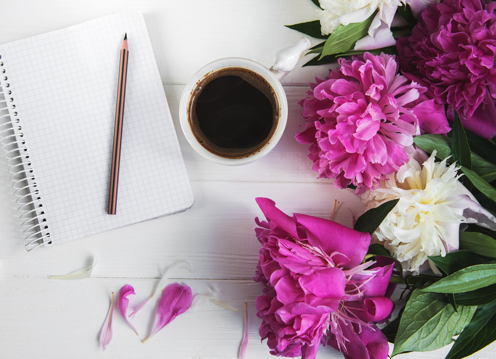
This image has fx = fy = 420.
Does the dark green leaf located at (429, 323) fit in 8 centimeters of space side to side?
Yes.

